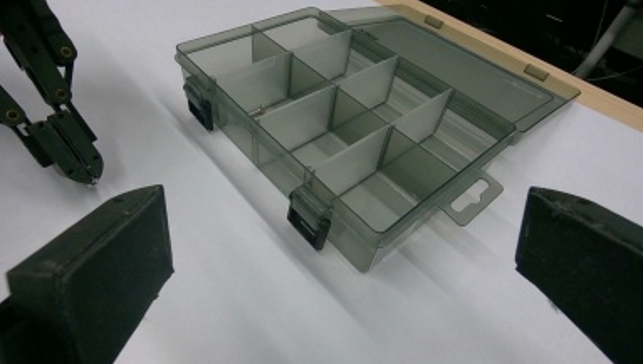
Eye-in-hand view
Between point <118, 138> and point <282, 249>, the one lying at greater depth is point <118, 138>.
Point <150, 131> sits 0.249 metres from the camera.
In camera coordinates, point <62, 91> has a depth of 0.192 metres.
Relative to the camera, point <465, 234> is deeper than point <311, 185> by 0.037 metres.
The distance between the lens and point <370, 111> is 0.222 metres.
